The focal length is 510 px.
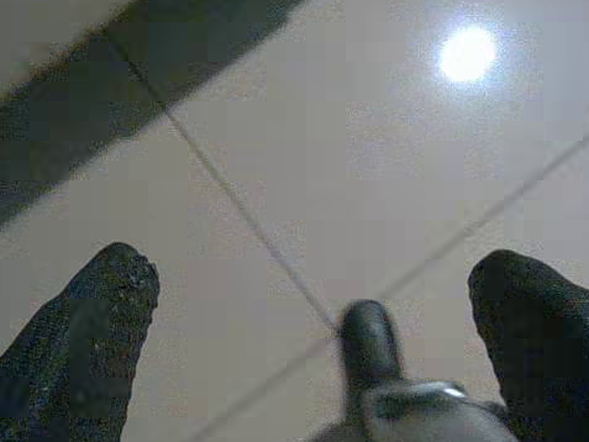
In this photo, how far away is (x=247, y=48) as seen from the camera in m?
0.656

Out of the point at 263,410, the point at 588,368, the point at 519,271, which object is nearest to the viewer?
the point at 588,368

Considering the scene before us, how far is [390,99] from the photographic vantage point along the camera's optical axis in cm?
65.5

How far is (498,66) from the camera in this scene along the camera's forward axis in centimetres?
66.3

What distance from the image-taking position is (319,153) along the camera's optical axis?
647 millimetres

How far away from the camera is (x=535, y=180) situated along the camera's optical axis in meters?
0.645

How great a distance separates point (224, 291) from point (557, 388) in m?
0.569

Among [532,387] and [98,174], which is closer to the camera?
[532,387]

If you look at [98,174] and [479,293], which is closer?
[479,293]

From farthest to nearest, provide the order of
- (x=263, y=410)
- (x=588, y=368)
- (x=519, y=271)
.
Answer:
(x=263, y=410), (x=519, y=271), (x=588, y=368)

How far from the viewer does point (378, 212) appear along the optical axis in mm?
640

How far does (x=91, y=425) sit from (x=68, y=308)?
0.018 m

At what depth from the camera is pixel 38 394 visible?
0.061 meters

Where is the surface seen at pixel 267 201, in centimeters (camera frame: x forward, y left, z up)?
(64.1, 3.5, 2.4)

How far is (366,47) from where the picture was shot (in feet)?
2.165

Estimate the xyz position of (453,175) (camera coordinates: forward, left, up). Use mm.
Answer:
(645, -201, 56)

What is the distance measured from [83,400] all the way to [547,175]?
68.0cm

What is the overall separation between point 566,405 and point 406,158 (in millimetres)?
592

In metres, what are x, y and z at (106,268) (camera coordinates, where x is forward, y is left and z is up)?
(0.088, 0.034, -0.009)

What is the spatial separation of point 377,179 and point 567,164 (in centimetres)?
24.1

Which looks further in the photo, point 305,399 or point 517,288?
point 305,399

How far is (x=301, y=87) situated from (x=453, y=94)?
195 mm

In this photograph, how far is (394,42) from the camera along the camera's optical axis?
66.2cm
